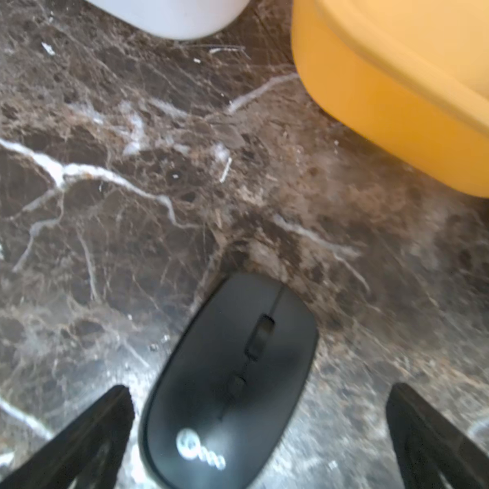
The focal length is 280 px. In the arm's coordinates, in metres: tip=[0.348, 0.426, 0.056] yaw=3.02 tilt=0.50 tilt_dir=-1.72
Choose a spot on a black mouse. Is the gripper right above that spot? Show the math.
Black mouse: at (222, 401)
Where the gripper would land: (260, 363)
Offset right in the picture: about -0.017 m
Offset up in the picture: about -0.016 m
Picture right, in the arm's axes = (cos(yaw), sin(yaw)) = (cos(3.02), sin(3.02)) = (-0.993, 0.121)
Picture up, in the arm's axes = (-sin(yaw), cos(yaw)) = (-0.121, -0.993)
Move = offset right * picture right + offset up * picture up = -0.017 * (-0.993, 0.121) + (-0.016) * (-0.121, -0.993) = (0.019, 0.014) m
Goal = tip + move = (0.348, 0.426) + (0.019, 0.014) = (0.367, 0.440) m
Distance to move = sqrt(0.019^2 + 0.014^2) = 0.024 m
Lined up (within 0.02 m)? 0.024 >= 0.02, so no
